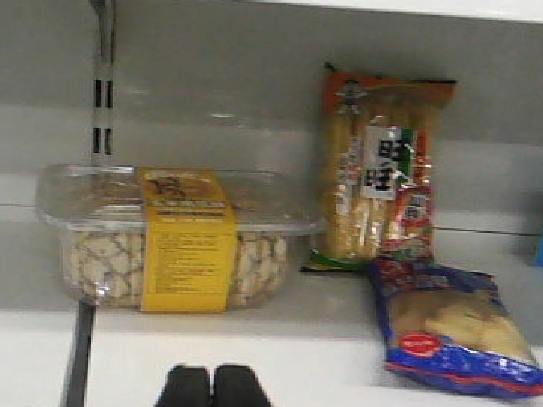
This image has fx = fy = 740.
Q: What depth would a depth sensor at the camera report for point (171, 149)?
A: 30.5 in
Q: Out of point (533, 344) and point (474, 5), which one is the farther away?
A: point (533, 344)
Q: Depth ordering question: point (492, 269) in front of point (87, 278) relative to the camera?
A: no
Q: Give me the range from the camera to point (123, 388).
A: 19.8 in
